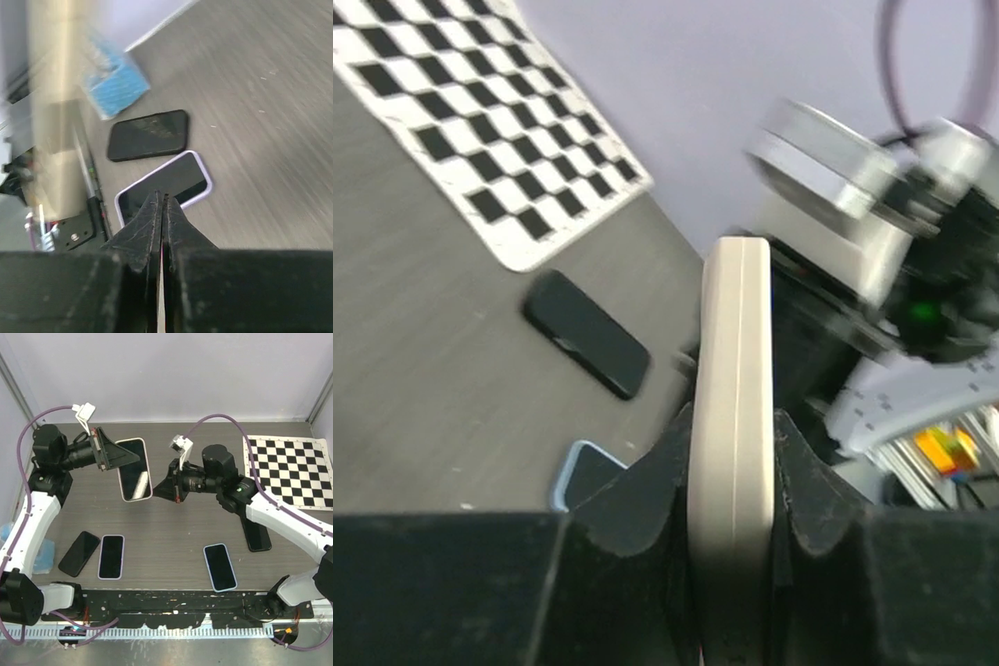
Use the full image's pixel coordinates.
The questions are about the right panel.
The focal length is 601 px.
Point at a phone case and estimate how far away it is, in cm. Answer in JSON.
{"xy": [586, 334], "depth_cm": 61.7}
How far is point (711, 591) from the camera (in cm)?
8.3
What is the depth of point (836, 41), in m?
0.729
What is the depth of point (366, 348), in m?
0.449
